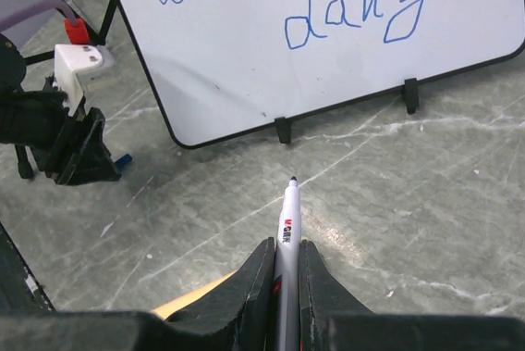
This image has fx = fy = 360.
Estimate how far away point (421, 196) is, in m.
0.378
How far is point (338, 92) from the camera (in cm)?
41.2
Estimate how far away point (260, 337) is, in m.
0.098
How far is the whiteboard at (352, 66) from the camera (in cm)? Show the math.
True size ≈ 37.8 cm
Endpoints: (144, 66), (479, 66)
Apparent size = 479 − 144 = 335 px
Depth = focal length × true size / apparent size = 360 × 37.8 / 335 = 40.6 cm
